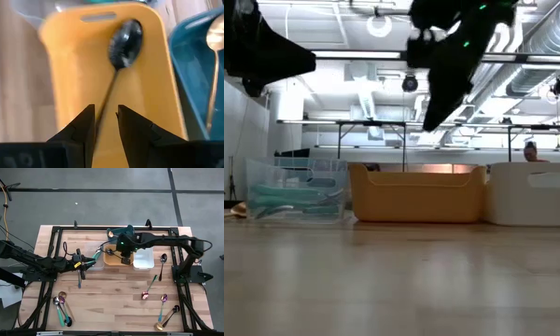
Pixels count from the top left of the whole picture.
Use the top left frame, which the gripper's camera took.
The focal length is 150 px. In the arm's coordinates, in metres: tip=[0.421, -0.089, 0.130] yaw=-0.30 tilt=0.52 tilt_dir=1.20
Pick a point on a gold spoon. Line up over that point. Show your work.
Gold spoon: at (217, 32)
Going straight down, the gripper lands at: (97, 108)
Gap right in the image: about 0.163 m
Gap up in the image: about 0.103 m
Image right, in the arm's axes = (cos(yaw), sin(yaw)) = (cos(-0.30), sin(-0.30)) = (0.955, -0.296)
Image up, in the arm's axes = (-sin(yaw), cos(yaw)) = (0.296, 0.955)
Move = gap right * image right + gap up * image up = 0.163 * (0.955, -0.296) + 0.103 * (0.296, 0.955) = (0.186, 0.050) m
New position = tip + move = (0.421, -0.089) + (0.186, 0.050) = (0.607, -0.039) m
Distance to move = sqrt(0.186^2 + 0.050^2) = 0.193 m
Already lined up (within 0.02 m)? 0.193 >= 0.02, so no
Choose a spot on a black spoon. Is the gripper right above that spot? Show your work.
Black spoon: at (125, 38)
Going straight down, the gripper lands at: (97, 108)
Gap right in the image: about 0.035 m
Gap up in the image: about 0.091 m
Image right, in the arm's axes = (cos(yaw), sin(yaw)) = (cos(-0.30), sin(-0.30)) = (0.955, -0.296)
Image up, in the arm's axes = (-sin(yaw), cos(yaw)) = (0.296, 0.955)
Move = gap right * image right + gap up * image up = 0.035 * (0.955, -0.296) + 0.091 * (0.296, 0.955) = (0.060, 0.077) m
New position = tip + move = (0.421, -0.089) + (0.060, 0.077) = (0.481, -0.012) m
Distance to move = sqrt(0.060^2 + 0.077^2) = 0.098 m
Lined up (within 0.02 m)? 0.098 >= 0.02, so no
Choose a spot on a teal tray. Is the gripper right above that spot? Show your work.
Teal tray: at (192, 70)
Going straight down, the gripper lands at: (97, 108)
Gap right in the image: about 0.159 m
Gap up in the image: about 0.063 m
Image right, in the arm's axes = (cos(yaw), sin(yaw)) = (cos(-0.30), sin(-0.30)) = (0.955, -0.296)
Image up, in the arm's axes = (-sin(yaw), cos(yaw)) = (0.296, 0.955)
Move = gap right * image right + gap up * image up = 0.159 * (0.955, -0.296) + 0.063 * (0.296, 0.955) = (0.170, 0.013) m
New position = tip + move = (0.421, -0.089) + (0.170, 0.013) = (0.591, -0.076) m
Distance to move = sqrt(0.170^2 + 0.013^2) = 0.170 m
Lined up (within 0.02 m)? 0.170 >= 0.02, so no
